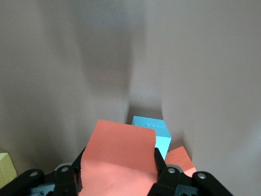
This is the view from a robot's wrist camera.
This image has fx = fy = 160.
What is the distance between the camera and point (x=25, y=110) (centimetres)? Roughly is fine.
Looks like 28 cm.

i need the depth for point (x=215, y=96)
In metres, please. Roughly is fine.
I'd say 0.29 m.

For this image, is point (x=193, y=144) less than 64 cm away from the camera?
Yes.

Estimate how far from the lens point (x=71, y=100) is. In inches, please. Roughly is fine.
It's 11 in away.

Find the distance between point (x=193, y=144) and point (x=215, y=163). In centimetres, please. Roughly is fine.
~8 cm

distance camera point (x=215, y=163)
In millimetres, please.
Somewhere near 354 mm.

